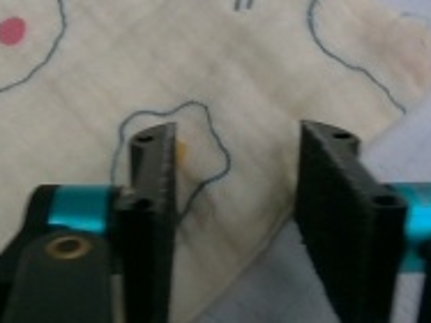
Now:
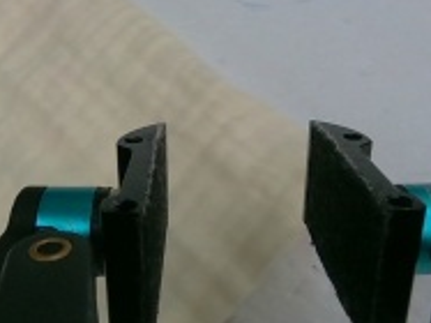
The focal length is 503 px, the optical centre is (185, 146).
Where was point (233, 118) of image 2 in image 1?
[85, 130]
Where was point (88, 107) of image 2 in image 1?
out of view
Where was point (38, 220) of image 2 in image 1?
on the gripper
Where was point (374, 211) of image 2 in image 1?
on the gripper
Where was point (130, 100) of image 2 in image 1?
out of view
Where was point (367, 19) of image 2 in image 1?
out of view
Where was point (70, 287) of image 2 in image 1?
on the gripper
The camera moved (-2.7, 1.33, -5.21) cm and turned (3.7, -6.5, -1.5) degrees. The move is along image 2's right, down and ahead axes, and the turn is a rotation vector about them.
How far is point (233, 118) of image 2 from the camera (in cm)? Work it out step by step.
Same point in image 1: (85, 130)
Lens distortion: small
Without the rotation = (85, 130) rotated by (-3.7, 6.5, 1.5) degrees = (143, 161)
Parallax in x = 143 - 233 = -90 px
Pixels from centre = 143 - 185 = -42 px
Depth = (focal length * move right - pixels from centre * move ahead) / parallax = (503 * (-2.7) - (-42) * (-5.21)) / (-90) = (-1358.1 - 218.82) / (-90) = -1576.92 / (-90) = 17.5 cm
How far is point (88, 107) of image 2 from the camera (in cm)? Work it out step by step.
Same point in image 1: out of view, so can't triangulate
Depth by eye ~ 18.6 cm
